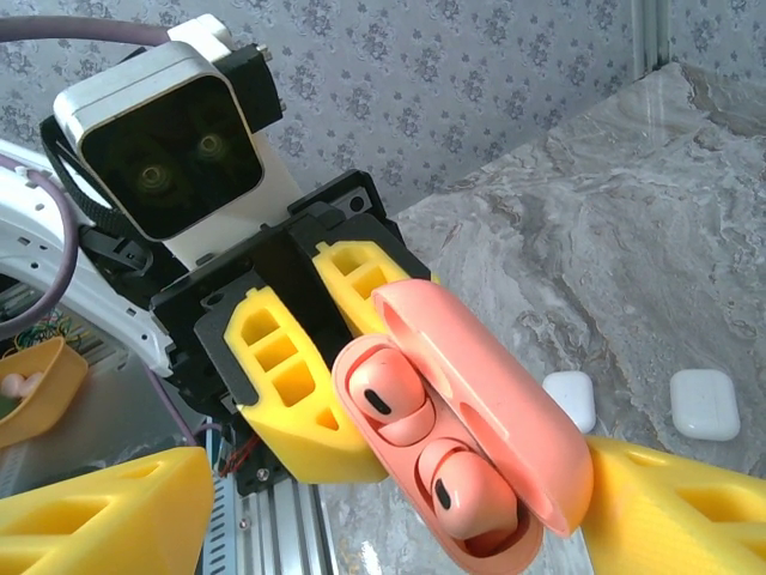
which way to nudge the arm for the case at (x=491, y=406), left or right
right

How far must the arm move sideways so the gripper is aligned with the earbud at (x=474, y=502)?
right 0.6 in

